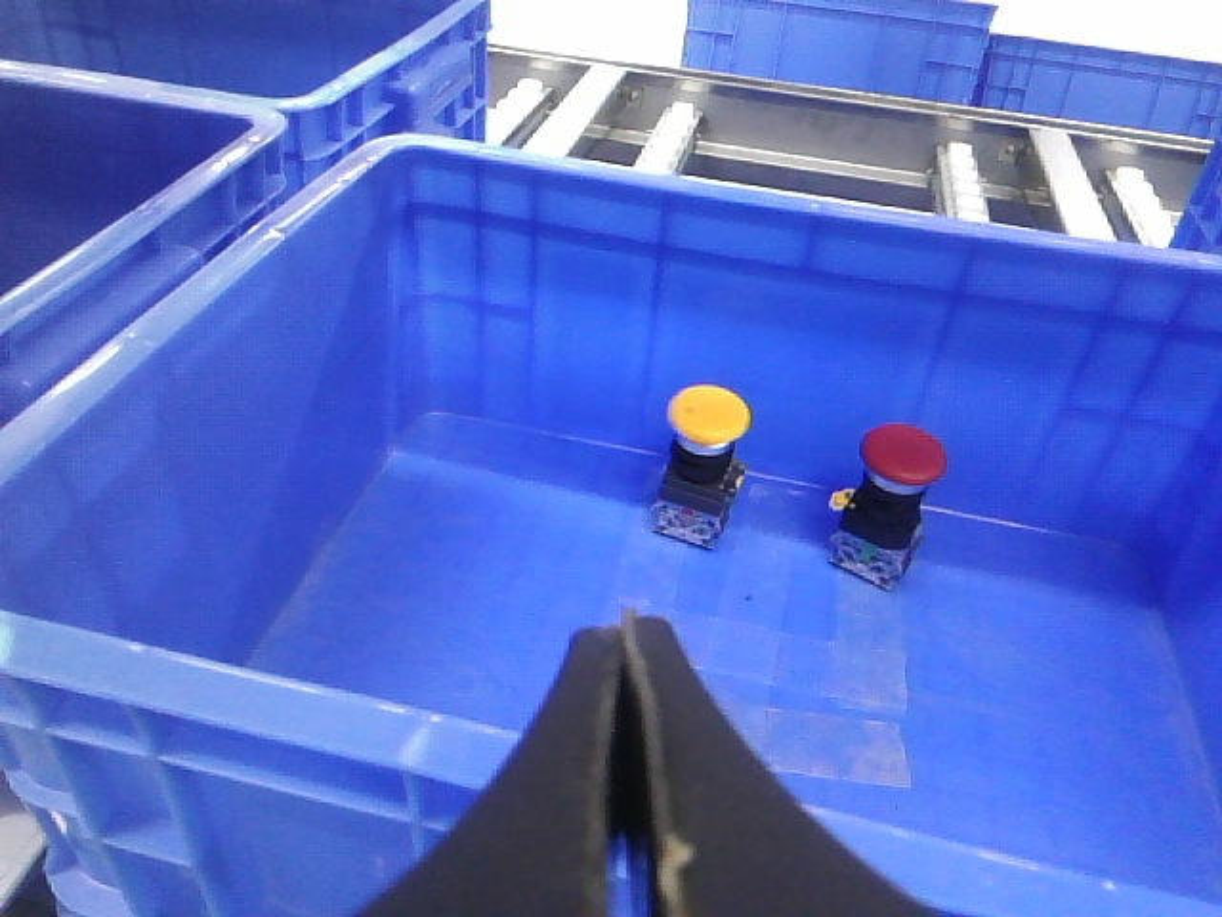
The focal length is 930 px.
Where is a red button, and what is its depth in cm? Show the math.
Location: (902, 453)
Edge pixels: (862, 453), (946, 453)
Size in pixels = 946 - 862 = 84 px
Physical size ≈ 3.7 cm
Depth = focal length * physical size / size in pixels = 930 * 3.7 / 84 = 41.0 cm
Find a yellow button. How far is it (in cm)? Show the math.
Location: (711, 415)
Edge pixels: (669, 415), (749, 415)
Size in pixels = 749 - 669 = 80 px
Physical size ≈ 3.6 cm
Depth = focal length * physical size / size in pixels = 930 * 3.6 / 80 = 41.9 cm
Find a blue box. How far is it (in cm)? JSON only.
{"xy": [319, 520], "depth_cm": 42.8}
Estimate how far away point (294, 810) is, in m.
0.228
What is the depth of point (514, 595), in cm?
42.5
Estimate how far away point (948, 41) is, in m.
1.096
